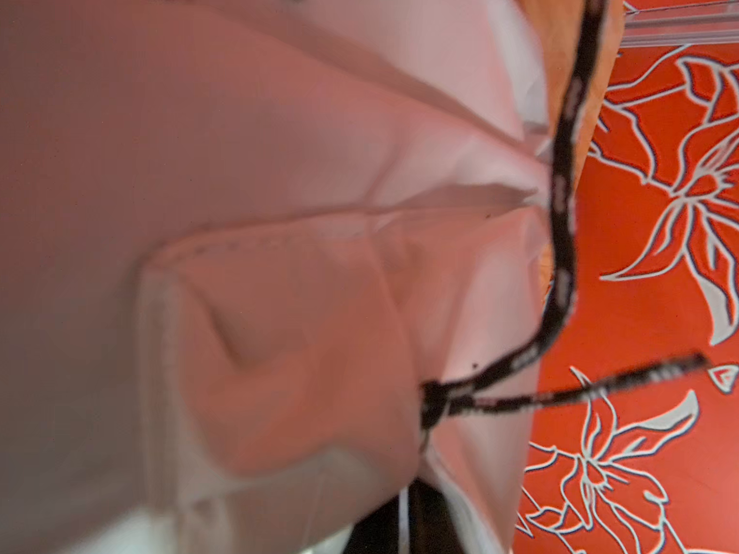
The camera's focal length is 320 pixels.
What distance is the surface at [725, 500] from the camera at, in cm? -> 44.1cm
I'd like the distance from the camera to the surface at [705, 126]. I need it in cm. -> 41.7cm
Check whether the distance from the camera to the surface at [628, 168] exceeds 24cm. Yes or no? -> yes
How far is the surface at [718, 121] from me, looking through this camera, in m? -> 0.407m
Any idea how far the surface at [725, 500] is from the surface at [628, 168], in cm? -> 49.3cm
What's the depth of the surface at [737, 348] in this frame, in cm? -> 41.7cm
